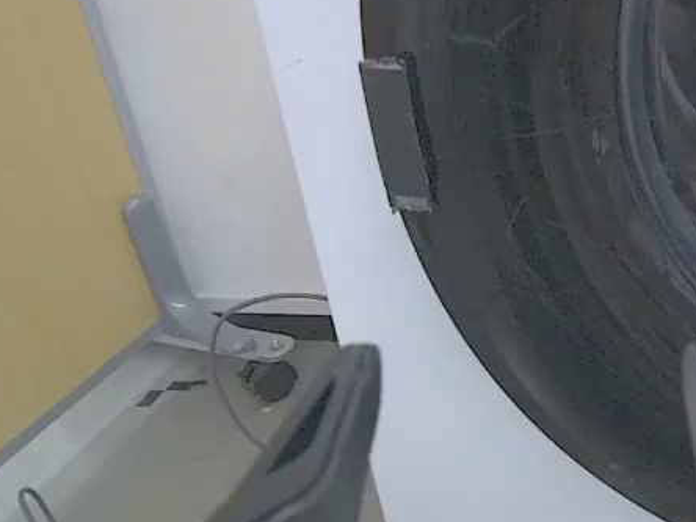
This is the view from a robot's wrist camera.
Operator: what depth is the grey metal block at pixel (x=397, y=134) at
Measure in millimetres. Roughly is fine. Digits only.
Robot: 317
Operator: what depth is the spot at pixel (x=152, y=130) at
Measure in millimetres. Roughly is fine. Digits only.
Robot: 1129
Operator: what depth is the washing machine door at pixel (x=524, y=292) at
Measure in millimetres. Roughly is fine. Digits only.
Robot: 336
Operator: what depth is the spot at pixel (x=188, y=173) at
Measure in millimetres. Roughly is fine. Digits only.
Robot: 1139
